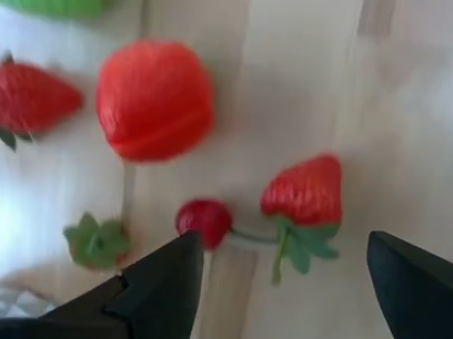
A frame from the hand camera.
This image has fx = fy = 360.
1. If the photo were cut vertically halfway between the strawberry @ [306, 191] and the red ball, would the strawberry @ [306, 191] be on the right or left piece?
Right
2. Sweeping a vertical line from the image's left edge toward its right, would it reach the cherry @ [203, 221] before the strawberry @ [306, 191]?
Yes
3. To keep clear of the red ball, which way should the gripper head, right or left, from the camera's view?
Right
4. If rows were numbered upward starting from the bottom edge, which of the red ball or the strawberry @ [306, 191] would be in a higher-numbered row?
The red ball
